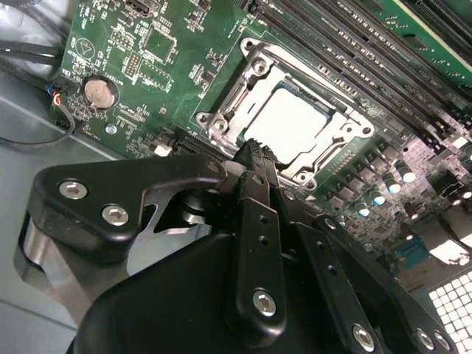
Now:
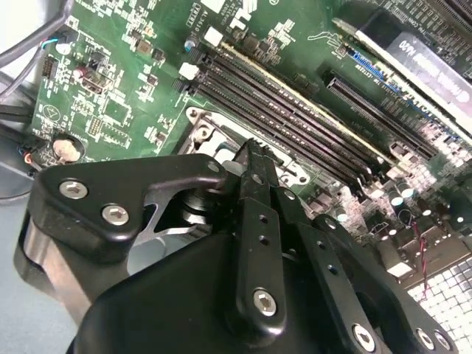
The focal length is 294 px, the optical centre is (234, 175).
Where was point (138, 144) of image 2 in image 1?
[180, 86]
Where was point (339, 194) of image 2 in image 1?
[406, 150]
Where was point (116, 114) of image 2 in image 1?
[159, 49]
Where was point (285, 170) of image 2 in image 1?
[348, 118]
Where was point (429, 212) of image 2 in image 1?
out of view
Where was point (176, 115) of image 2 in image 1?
[228, 49]
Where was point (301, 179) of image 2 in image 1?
[364, 130]
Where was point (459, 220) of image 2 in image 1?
out of view
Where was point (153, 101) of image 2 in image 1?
[203, 31]
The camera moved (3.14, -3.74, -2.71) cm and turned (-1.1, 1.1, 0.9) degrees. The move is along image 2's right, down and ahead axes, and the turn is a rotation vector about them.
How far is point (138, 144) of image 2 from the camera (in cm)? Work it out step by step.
In image 1: (180, 86)
Lens distortion: small
Without the rotation = (180, 86) rotated by (1.1, -1.1, -0.9) degrees = (172, 80)
Disparity in y = 80 - 144 = -64 px
Pixels from centre = 80 - 175 = -95 px
Depth = (focal length * move down - pixels from centre * move ahead) / disparity = (294 * (-3.74) - (-95) * (-2.71)) / (-64) = (-1099.56 - 257.45) / (-64) = -1357.01 / (-64) = 21.2 cm
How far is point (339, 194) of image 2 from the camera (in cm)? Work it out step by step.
In image 1: (406, 150)
Lens distortion: small
Without the rotation = (406, 150) rotated by (1.1, -1.1, -0.9) degrees = (398, 142)
Disparity in x = 398 - 339 = 59 px
Pixels from centre = 398 - 234 = 164 px
Depth = (focal length * move right - pixels from centre * move ahead) / disparity = (294 * 3.14 - 164 * (-2.71)) / 59 = (923.16 - (-444.44)) / 59 = 1367.6 / 59 = 23.2 cm
